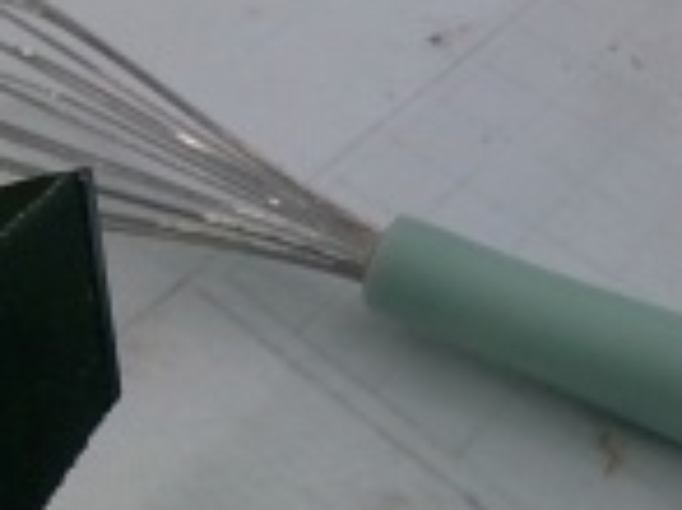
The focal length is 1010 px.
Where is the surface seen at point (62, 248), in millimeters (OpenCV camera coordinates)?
(-23, -1, 91)

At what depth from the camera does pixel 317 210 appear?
24.3cm

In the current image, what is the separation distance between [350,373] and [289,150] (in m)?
0.070

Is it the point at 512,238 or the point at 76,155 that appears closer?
the point at 512,238

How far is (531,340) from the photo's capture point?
203mm

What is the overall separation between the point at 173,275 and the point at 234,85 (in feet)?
0.219

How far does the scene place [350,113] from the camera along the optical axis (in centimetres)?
27.4

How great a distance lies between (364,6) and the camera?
30.4 cm

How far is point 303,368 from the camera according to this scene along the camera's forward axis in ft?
0.736

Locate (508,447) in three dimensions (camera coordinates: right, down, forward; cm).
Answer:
(3.5, 3.9, 20.8)

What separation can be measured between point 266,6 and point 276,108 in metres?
0.046

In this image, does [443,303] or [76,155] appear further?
[76,155]

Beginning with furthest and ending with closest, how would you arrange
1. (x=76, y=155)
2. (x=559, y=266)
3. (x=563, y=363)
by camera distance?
(x=76, y=155)
(x=559, y=266)
(x=563, y=363)

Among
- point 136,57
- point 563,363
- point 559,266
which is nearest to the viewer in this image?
point 563,363

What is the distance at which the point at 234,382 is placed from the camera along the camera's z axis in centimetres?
22.4

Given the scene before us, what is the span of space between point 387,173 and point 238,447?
8.1 cm

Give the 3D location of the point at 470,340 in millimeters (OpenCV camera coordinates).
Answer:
(27, 17, 208)

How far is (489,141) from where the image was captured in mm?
264

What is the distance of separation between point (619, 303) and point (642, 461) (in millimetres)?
33

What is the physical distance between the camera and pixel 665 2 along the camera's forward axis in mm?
297

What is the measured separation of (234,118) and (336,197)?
0.041 meters

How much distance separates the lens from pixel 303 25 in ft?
0.983

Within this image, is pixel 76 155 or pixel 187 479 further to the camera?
pixel 76 155
